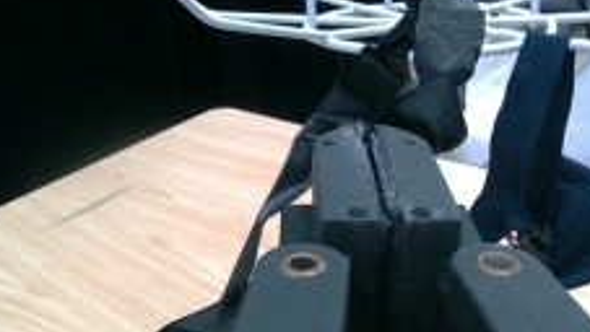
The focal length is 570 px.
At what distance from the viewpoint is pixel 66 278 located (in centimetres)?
42.7

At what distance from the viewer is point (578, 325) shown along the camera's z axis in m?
0.060

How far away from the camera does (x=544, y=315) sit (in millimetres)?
62

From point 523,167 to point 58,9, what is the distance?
114.7 centimetres

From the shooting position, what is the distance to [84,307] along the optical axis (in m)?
0.396

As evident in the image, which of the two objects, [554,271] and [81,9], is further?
[81,9]

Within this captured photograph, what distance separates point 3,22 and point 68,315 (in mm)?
852

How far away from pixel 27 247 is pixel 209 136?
0.234m

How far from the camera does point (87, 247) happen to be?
1.506ft

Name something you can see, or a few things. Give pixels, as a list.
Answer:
- black bow tie [427, 55]

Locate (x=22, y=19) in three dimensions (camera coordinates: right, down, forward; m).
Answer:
(-0.517, -0.280, 1.086)

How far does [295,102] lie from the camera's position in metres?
1.547

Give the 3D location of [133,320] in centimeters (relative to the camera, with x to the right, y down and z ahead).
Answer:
(-10.6, 10.2, 38.1)

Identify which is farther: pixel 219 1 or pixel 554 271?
pixel 219 1

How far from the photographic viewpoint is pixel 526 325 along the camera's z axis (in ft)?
0.199

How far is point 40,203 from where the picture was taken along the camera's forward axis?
1.738 ft

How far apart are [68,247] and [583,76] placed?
2.702m

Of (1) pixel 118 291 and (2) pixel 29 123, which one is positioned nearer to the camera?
(1) pixel 118 291
